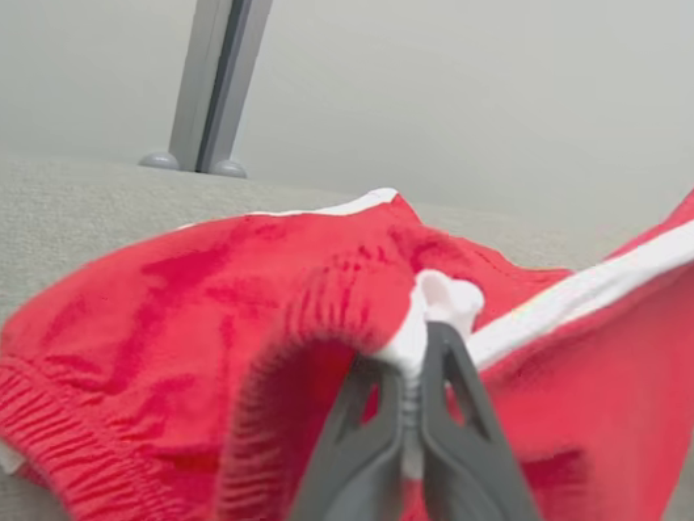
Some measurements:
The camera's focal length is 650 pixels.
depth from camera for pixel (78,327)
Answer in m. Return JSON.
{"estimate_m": 0.180}

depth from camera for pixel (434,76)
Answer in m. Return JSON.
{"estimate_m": 0.713}

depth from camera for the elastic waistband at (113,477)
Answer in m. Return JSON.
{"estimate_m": 0.156}

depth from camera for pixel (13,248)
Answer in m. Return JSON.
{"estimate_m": 0.265}

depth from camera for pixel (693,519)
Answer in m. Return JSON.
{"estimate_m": 0.254}

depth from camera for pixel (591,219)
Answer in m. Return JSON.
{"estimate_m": 0.925}

